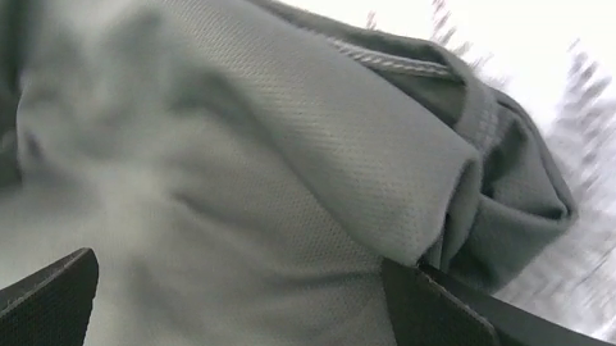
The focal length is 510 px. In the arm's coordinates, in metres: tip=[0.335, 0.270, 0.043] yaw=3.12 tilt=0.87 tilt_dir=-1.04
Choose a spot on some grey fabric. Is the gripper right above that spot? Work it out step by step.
Grey fabric: pixel (241, 148)
Going straight down, the gripper lands at: (266, 247)
Offset right in the picture ≈ -0.009 m
Offset up in the picture ≈ 0.032 m
Picture right, in the arm's axes = (cos(yaw), sin(yaw)) = (cos(3.12), sin(3.12)) = (-1.000, 0.022)
Picture up, in the arm's axes = (-sin(yaw), cos(yaw)) = (-0.022, -1.000)
Move = offset right × picture right + offset up × picture up = -0.009 × (-1.000, 0.022) + 0.032 × (-0.022, -1.000) = (0.008, -0.032) m
New position = tip + move = (0.335, 0.270) + (0.008, -0.032) = (0.343, 0.238) m
Length of the move = √(0.008² + (-0.032)²) = 0.033 m
Lined up (within 0.02 m)? 0.033 ≥ 0.02, so no
